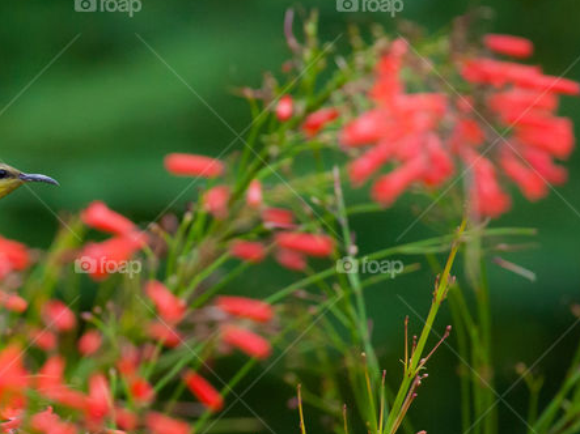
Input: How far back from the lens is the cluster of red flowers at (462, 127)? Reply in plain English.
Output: I'd estimate 1073 mm.
